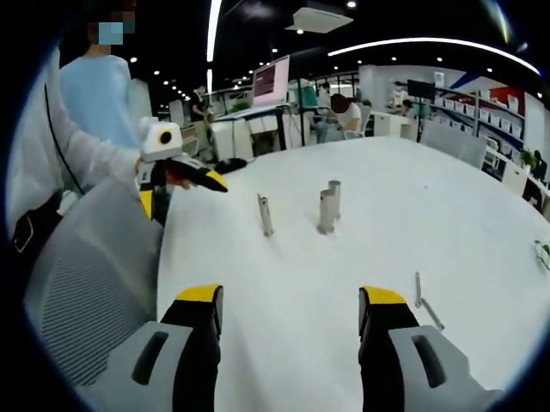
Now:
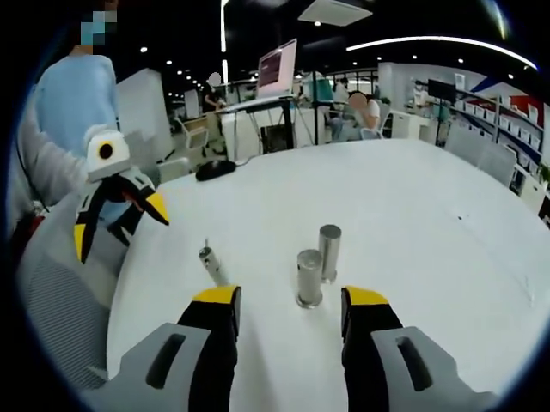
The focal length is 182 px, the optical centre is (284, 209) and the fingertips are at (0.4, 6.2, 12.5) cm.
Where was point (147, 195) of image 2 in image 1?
[205, 172]
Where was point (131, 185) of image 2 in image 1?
[187, 167]
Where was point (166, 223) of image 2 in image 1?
[225, 191]
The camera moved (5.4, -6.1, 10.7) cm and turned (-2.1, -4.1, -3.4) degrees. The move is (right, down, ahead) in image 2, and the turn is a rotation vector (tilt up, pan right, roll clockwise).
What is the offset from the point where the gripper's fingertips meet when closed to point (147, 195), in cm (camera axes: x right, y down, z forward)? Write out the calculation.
Match in image 1: (205, 172)
Lens distortion: too large to triangulate
Estimated depth ≈ 18.1 cm
Right of the camera ≈ -17.1 cm
Down from the camera ≈ -1.8 cm
Offset = (right, down, depth) - fingertips = (-17.1, -1.8, 18.1) - (0.4, 6.2, 12.5) = (-17.5, -8.0, 5.6) cm
Is that point where the fingertips would close? no
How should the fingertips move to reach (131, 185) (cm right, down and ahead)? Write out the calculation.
Match in image 1: (187, 167)
Lens distortion: too large to triangulate
Estimated depth ≈ 18.3 cm
Right of the camera ≈ -20.8 cm
Down from the camera ≈ -3.2 cm
Offset = (right, down, depth) - fingertips = (-20.8, -3.2, 18.3) - (0.4, 6.2, 12.5) = (-21.2, -9.4, 5.8) cm
Is that point where the fingertips would close? no
